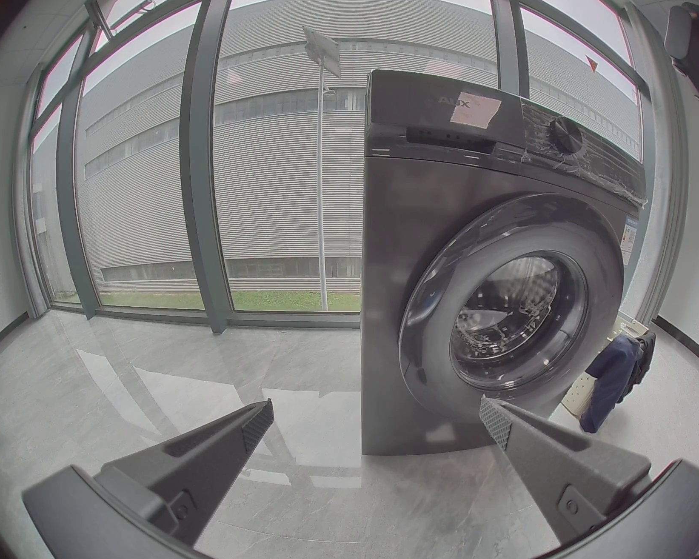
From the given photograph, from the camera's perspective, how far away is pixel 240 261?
1.139 meters

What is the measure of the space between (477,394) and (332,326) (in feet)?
2.844

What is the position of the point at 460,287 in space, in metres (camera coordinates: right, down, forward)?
(0.155, 0.011, 0.287)

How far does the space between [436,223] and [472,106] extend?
16.6cm

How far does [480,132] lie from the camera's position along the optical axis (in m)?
0.222

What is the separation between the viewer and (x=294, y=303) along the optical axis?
1.213 metres

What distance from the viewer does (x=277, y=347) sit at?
3.346 ft

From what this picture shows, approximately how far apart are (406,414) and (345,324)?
0.750m

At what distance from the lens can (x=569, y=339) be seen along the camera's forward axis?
1.035ft

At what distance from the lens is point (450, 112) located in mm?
221

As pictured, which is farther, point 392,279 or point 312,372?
point 312,372

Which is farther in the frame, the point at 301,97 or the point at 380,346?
the point at 301,97

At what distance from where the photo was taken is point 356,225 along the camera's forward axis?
104.0 cm

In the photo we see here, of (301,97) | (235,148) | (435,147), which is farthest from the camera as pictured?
(235,148)

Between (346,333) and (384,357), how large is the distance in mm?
775

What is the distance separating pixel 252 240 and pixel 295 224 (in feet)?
0.807

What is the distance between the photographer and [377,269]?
314mm

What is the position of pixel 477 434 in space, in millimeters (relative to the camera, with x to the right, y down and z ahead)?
(340, 420, 455)

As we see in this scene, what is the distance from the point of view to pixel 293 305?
121.8cm

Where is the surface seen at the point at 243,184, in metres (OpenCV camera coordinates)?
(-0.522, -0.464, 0.993)

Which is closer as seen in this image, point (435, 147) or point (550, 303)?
point (435, 147)

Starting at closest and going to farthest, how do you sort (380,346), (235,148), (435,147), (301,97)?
(435,147) → (380,346) → (301,97) → (235,148)

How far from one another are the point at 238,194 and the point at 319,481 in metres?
1.198
